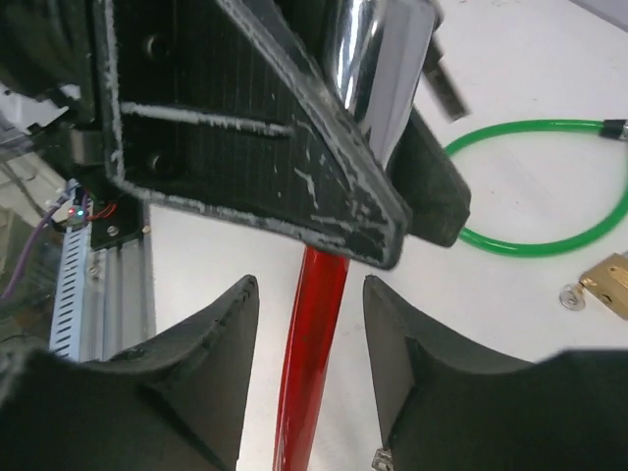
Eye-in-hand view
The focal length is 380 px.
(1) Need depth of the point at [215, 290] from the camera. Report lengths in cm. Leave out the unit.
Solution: 41.8
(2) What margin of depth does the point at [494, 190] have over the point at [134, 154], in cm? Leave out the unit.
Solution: 31.6
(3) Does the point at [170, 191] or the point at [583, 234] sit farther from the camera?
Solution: point at [583, 234]
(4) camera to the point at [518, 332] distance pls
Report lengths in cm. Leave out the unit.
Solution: 33.3
